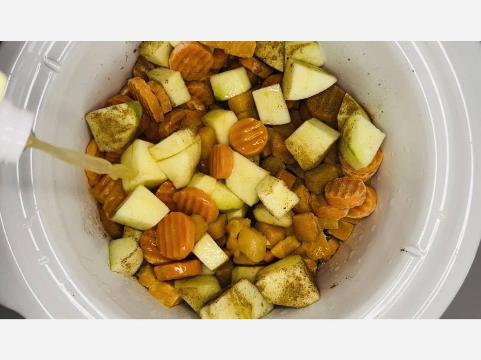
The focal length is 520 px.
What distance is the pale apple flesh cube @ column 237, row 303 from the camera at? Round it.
about 33 cm
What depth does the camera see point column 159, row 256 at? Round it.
about 35 cm
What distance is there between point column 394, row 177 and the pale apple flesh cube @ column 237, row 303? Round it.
about 13 cm
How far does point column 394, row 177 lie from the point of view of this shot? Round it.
about 34 cm
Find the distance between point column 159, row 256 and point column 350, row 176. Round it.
about 14 cm
